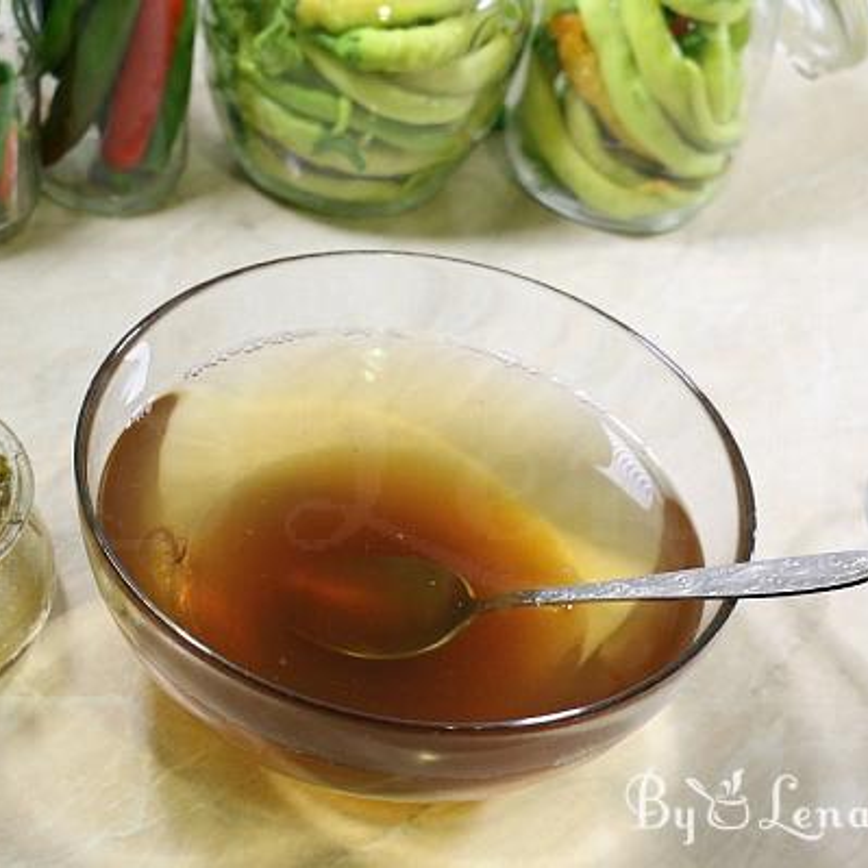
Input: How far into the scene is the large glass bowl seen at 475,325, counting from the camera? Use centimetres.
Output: It's about 86.1 centimetres away.
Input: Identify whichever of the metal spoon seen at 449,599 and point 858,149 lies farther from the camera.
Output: Point 858,149.
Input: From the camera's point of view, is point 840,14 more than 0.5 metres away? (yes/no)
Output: Yes
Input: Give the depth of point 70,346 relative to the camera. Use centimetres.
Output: 91.9 centimetres or so.
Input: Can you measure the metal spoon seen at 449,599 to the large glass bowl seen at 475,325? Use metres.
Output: It's about 0.120 metres.
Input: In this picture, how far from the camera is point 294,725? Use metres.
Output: Maybe 0.700 metres.
